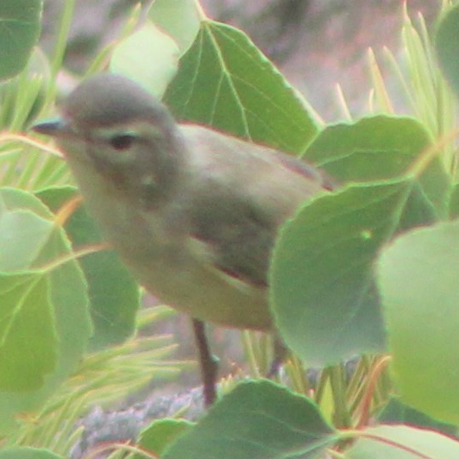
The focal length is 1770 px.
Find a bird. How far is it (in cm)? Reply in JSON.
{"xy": [182, 202], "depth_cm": 44.8}
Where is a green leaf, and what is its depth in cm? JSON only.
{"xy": [60, 306], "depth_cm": 35.4}
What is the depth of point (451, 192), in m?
0.329
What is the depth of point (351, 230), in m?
0.325
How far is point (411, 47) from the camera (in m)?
0.517
